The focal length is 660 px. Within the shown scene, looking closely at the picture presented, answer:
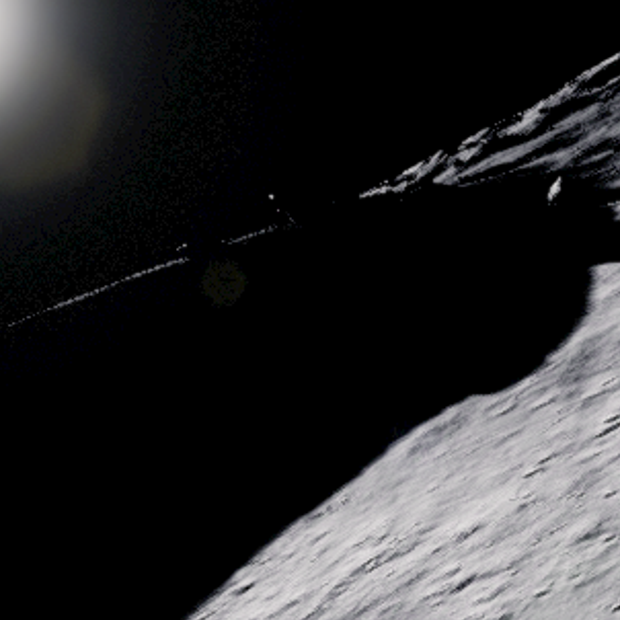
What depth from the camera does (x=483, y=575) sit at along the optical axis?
59.2 ft

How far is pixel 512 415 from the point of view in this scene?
30196 millimetres

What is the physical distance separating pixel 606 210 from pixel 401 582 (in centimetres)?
4945

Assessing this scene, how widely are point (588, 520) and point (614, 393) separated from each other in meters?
10.3

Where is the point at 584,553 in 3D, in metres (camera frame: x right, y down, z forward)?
(7.04, 6.33, 16.52)

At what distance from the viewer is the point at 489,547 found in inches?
770

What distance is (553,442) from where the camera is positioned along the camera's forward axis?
25.0 metres

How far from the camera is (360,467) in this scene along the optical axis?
3408cm

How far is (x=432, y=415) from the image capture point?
36.3 meters

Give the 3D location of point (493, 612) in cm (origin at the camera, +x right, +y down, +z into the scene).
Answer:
(459, 766, 1596)

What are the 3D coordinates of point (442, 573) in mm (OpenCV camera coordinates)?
(4016, 8115, 19465)

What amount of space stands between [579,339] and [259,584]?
2185 centimetres

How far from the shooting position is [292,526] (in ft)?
102

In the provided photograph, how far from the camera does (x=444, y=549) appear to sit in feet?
68.7

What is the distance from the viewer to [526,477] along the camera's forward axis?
2310 centimetres
